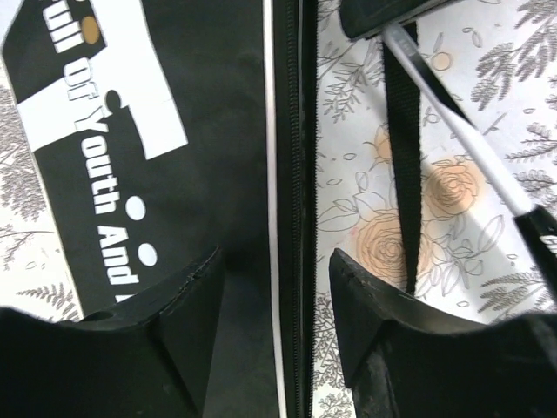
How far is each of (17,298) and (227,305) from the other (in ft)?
0.536

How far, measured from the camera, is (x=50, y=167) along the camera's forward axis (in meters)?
0.188

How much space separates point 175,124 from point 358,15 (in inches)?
3.41

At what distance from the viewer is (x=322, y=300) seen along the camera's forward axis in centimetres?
18.9

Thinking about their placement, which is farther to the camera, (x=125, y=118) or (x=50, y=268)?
(x=50, y=268)

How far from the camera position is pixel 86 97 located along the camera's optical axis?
17.0 centimetres

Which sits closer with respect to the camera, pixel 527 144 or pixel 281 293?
pixel 281 293

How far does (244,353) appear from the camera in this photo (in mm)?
157

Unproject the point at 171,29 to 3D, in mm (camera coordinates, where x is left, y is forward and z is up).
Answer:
(46, 143, 78)

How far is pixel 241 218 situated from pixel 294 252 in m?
0.026

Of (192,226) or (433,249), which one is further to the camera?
(433,249)

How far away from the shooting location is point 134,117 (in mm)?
160

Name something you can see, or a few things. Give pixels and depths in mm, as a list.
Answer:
- black cover (200,131): 146 mm

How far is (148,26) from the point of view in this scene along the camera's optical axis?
14.7cm

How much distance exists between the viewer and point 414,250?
0.587 ft

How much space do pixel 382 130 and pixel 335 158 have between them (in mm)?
28

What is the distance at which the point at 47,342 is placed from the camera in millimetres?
41

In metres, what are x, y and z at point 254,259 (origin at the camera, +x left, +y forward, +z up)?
(0.011, 0.144, -0.020)
